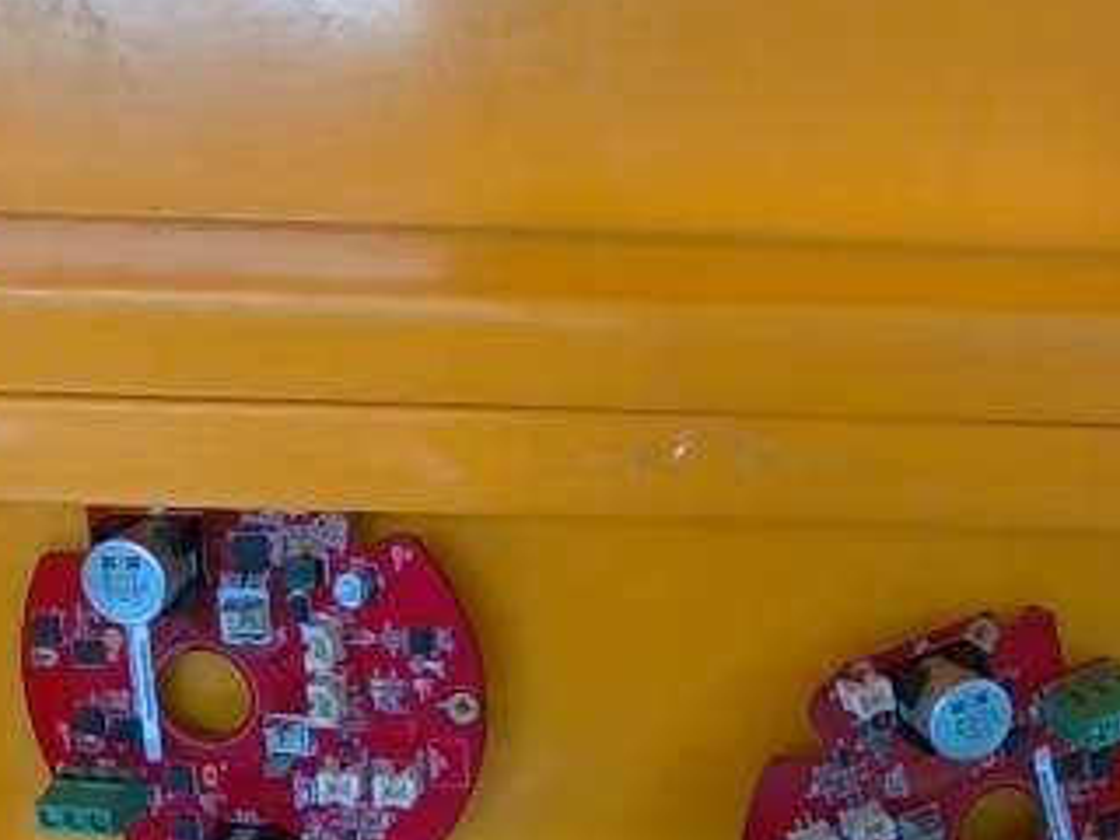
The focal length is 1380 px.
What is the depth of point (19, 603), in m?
0.266
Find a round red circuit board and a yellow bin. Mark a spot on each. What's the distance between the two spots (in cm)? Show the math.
Round red circuit board: at (358, 729), depth ≈ 25.8 cm
Yellow bin: at (978, 75), depth ≈ 23.5 cm
Gap across the image ≈ 15.8 cm
Depth gap = 25.8 − 23.5 = 2.3 cm
Total distance = √(gap across the image² + depth gap²) = √(15.8² + 2.3²) = 16.0 cm
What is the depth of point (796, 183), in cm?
24.1
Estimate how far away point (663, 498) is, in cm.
19.3
